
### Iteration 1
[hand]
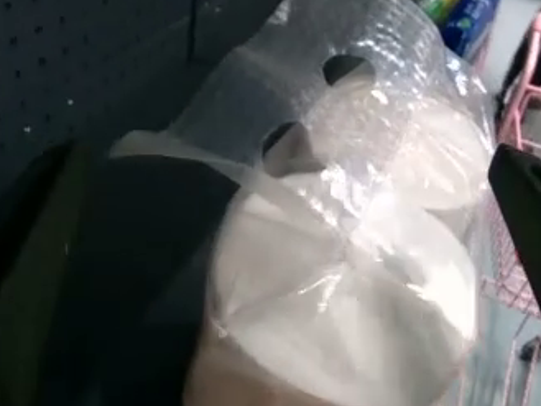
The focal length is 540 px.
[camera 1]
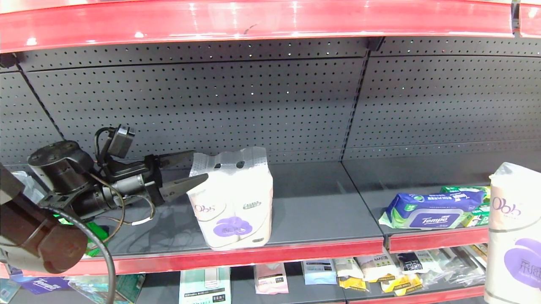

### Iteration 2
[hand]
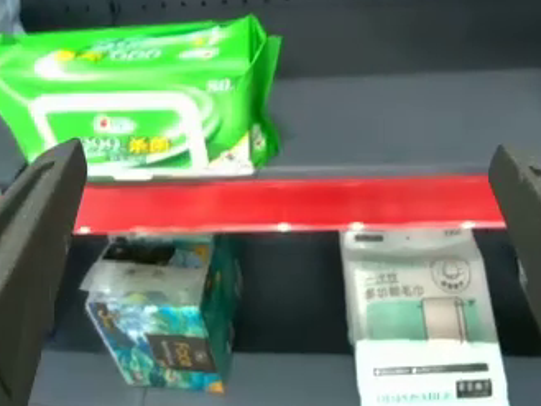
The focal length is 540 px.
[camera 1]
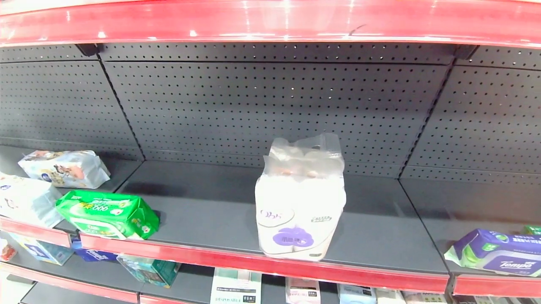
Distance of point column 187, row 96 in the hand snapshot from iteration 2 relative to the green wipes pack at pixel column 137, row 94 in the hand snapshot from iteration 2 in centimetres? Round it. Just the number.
3

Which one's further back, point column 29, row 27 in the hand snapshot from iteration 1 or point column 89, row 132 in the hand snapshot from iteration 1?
point column 89, row 132 in the hand snapshot from iteration 1

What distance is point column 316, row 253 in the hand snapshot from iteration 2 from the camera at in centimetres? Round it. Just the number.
83

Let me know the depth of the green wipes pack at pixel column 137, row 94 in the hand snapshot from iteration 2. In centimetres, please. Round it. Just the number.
34

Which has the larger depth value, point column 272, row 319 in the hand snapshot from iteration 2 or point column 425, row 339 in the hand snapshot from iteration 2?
point column 272, row 319 in the hand snapshot from iteration 2

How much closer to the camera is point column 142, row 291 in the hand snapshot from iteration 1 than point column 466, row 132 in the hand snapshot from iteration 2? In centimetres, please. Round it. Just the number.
7

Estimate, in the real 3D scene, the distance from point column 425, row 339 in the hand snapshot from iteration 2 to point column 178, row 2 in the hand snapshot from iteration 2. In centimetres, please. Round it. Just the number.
49

